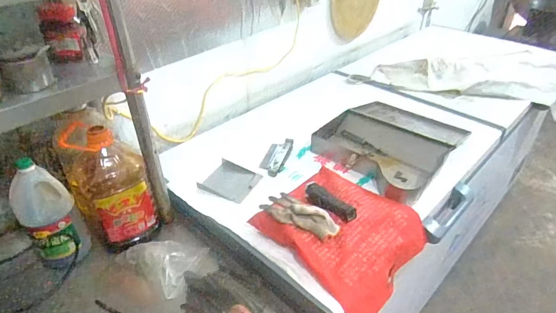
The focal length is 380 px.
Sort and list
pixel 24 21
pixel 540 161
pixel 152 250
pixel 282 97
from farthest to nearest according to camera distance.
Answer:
pixel 540 161 → pixel 282 97 → pixel 152 250 → pixel 24 21

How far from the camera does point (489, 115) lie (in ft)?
4.503

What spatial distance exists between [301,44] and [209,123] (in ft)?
1.570

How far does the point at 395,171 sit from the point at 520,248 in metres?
1.134

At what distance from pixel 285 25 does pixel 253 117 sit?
357 mm

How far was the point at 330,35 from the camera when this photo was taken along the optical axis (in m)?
1.610

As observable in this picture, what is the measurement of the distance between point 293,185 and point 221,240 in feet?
0.779

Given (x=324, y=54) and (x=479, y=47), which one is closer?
(x=324, y=54)

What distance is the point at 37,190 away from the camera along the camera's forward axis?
778 mm

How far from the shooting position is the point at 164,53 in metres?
1.132

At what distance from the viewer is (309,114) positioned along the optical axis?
4.562ft

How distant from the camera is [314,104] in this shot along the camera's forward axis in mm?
1441

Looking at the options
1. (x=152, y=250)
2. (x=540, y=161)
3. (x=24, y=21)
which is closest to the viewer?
(x=24, y=21)

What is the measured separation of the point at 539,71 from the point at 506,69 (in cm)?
12.6

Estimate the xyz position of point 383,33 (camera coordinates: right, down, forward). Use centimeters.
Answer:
(57.5, -67.0, 206.3)

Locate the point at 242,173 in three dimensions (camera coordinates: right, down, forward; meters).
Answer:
(-0.099, 0.048, 1.057)

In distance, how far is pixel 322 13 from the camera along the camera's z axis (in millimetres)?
1491

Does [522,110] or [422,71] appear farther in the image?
[422,71]

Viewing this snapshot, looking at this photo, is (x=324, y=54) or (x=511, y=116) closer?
(x=511, y=116)

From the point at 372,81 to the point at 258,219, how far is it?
0.890 m

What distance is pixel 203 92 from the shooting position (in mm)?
1277

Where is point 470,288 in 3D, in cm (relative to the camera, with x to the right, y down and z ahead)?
(80.3, 55.2, 158.1)

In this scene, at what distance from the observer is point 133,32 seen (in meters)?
1.030
